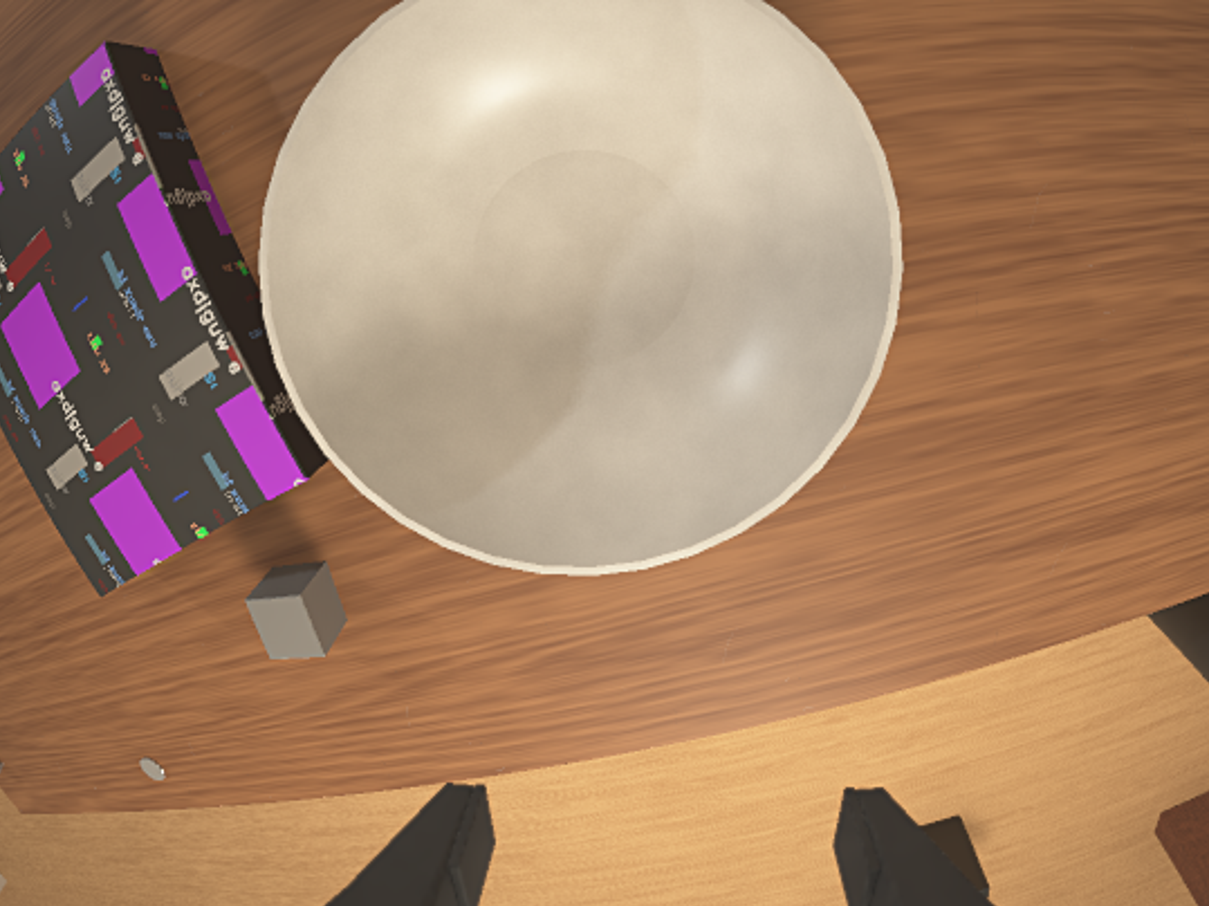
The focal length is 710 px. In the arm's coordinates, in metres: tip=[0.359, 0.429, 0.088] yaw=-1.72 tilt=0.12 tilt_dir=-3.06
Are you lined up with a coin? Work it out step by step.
Coin: pixel (153, 768)
Where the gripper would land: (657, 514)
Offset right in the picture ≈ -0.319 m
Offset up in the picture ≈ -0.171 m
Picture right, in the arm's axes = (cos(yaw), sin(yaw)) = (cos(-1.72), sin(-1.72)) = (-0.149, -0.989)
Picture up, in the arm's axes = (-sin(yaw), cos(yaw)) = (0.989, -0.149)
Move = offset right × picture right + offset up × picture up = -0.319 × (-0.149, -0.989) + (-0.171) × (0.989, -0.149) = (-0.122, 0.341) m
Target = tip + move = (0.359, 0.429) + (-0.122, 0.341) = (0.237, 0.770) m
Distance to move = √((-0.122)² + 0.341²) = 0.362 m
Lined up (within 0.02 m)? 0.362 ≥ 0.02, so no
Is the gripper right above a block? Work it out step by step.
Block: pixel (297, 611)
Where the gripper would land: (657, 514)
Offset right in the picture ≈ -0.148 m
Offset up in the picture ≈ -0.028 m
Picture right, in the arm's axes = (cos(yaw), sin(yaw)) = (cos(-1.72), sin(-1.72)) = (-0.149, -0.989)
Picture up, in the arm's axes = (-sin(yaw), cos(yaw)) = (0.989, -0.149)
Move = offset right × picture right + offset up × picture up = -0.148 × (-0.149, -0.989) + (-0.028) × (0.989, -0.149) = (-0.006, 0.151) m
Target = tip + move = (0.359, 0.429) + (-0.006, 0.151) = (0.353, 0.580) m
Distance to move = √((-0.006)² + 0.151²) = 0.151 m
Lined up (within 0.02 m)? 0.151 ≥ 0.02, so no
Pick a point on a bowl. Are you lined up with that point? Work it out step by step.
Bowl: pixel (579, 272)
Where the gripper would land: (657, 514)
Offset right in the picture ≈ -0.027 m
Offset up in the picture ≈ 0.095 m
Picture right, in the arm's axes = (cos(yaw), sin(yaw)) = (cos(-1.72), sin(-1.72)) = (-0.149, -0.989)
Picture up, in the arm's axes = (-sin(yaw), cos(yaw)) = (0.989, -0.149)
Move = offset right × picture right + offset up × picture up = -0.027 × (-0.149, -0.989) + 0.095 × (0.989, -0.149) = (0.098, 0.013) m
Target = tip + move = (0.359, 0.429) + (0.098, 0.013) = (0.457, 0.442) m
Distance to move = √(0.098² + 0.013²) = 0.099 m
Lined up (within 0.02 m)? 0.099 ≥ 0.02, so no
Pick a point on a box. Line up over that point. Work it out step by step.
Box: pixel (122, 326)
Where the gripper would land: (657, 514)
Offset right in the picture ≈ -0.201 m
Offset up in the picture ≈ 0.096 m
Picture right, in the arm's axes = (cos(yaw), sin(yaw)) = (cos(-1.72), sin(-1.72)) = (-0.149, -0.989)
Picture up, in the arm's axes = (-sin(yaw), cos(yaw)) = (0.989, -0.149)
Move = offset right × picture right + offset up × picture up = -0.201 × (-0.149, -0.989) + 0.096 × (0.989, -0.149) = (0.125, 0.184) m
Target = tip + move = (0.359, 0.429) + (0.125, 0.184) = (0.484, 0.613) m
Distance to move = √(0.125² + 0.184²) = 0.222 m
Lined up before moving (within 0.02 m)? 0.222 ≥ 0.02, so no
